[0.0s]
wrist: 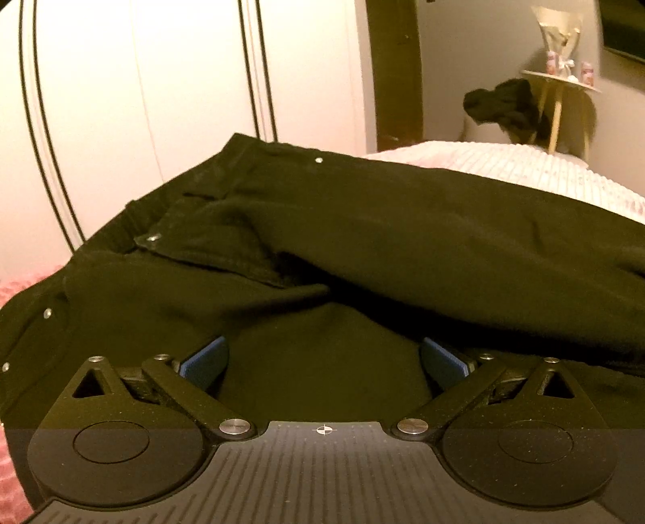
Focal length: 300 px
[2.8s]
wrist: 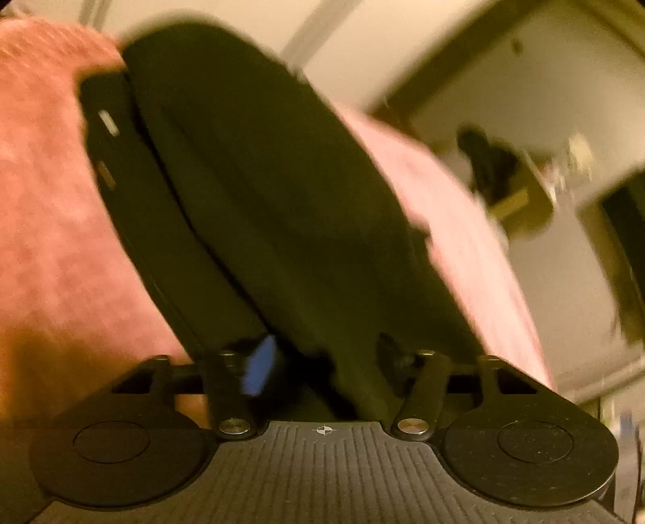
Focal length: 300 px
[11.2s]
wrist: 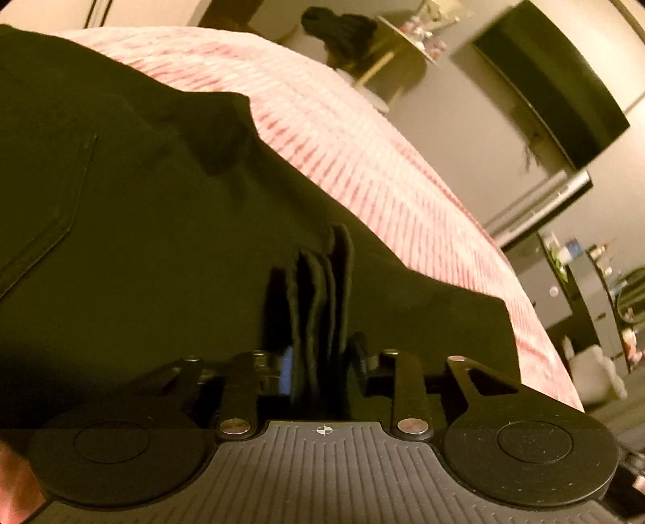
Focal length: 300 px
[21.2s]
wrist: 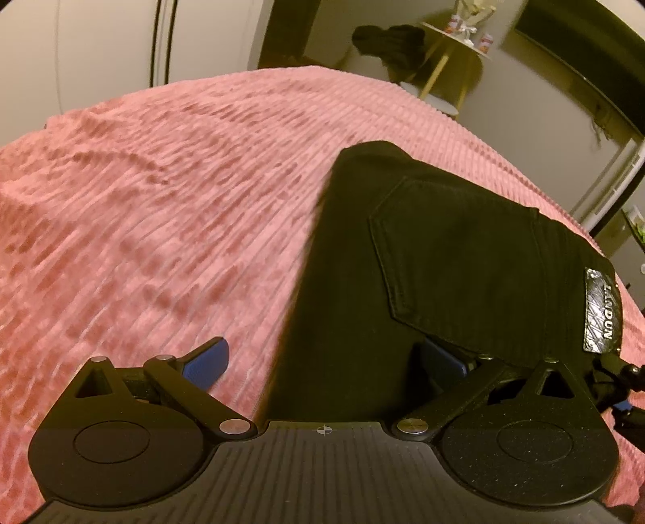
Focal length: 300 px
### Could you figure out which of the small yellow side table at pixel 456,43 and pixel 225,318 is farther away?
It would be the small yellow side table at pixel 456,43.

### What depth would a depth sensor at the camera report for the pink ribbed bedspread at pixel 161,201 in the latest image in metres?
Roughly 0.20 m from the viewpoint.

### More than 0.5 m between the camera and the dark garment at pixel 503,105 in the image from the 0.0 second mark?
Yes

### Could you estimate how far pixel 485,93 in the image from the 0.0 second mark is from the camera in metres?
The camera is 1.34 m from pixel 485,93 in the image from the 0.0 second mark.

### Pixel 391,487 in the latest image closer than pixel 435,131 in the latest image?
Yes

